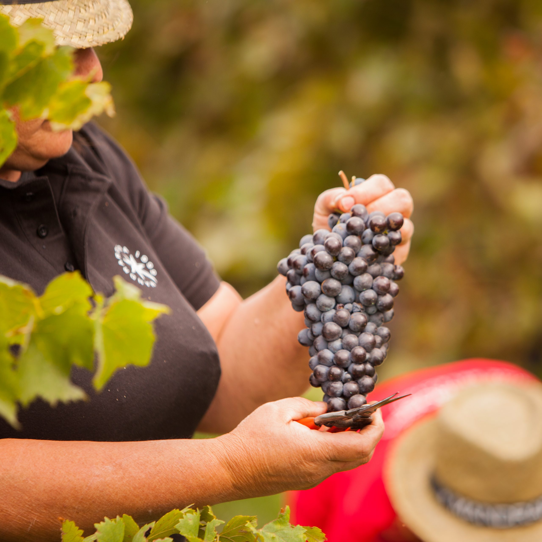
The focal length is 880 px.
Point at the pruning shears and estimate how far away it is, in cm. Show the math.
Position in the image: (349, 416)
Endpoints: (298, 422), (411, 394)
Apparent size = √((411 - 298)² + (422 - 394)²) = 116 px
Physical size ≈ 10.4 cm
Depth = focal length × physical size / apparent size = 880 × 10.4 / 116 = 78.9 cm
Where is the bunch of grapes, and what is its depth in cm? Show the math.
Position in the image: (345, 299)
Endpoints: (337, 410), (355, 205)
Apparent size = √((355 - 337)² + (410 - 205)²) = 206 px
Physical size ≈ 19.1 cm
Depth = focal length × physical size / apparent size = 880 × 19.1 / 206 = 81.6 cm
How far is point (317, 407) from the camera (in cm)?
81.4
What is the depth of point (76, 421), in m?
0.845
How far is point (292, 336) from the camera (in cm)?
100.0
